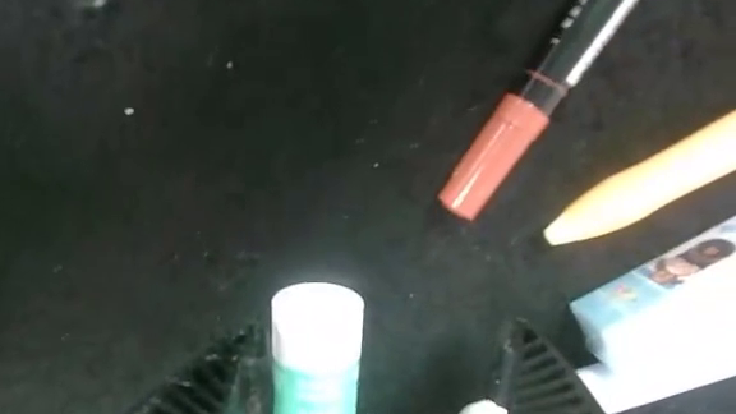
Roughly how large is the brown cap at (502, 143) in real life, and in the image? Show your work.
Physical span: about 2.6 cm
Endpoints: (454, 212), (531, 103)
Apparent span = sqrt((531 - 454)^2 + (212 - 103)^2) = 133 px
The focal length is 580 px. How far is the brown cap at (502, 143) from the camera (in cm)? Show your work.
Depth = focal length * physical span / apparent span = 580 * 2.6 / 133 = 11.3 cm
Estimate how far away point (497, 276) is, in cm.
13.7
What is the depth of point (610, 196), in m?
0.128
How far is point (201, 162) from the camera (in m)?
0.122
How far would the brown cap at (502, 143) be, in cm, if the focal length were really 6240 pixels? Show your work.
Depth = focal length * physical span / apparent span = 6240 * 2.6 / 133 = 122.0 cm
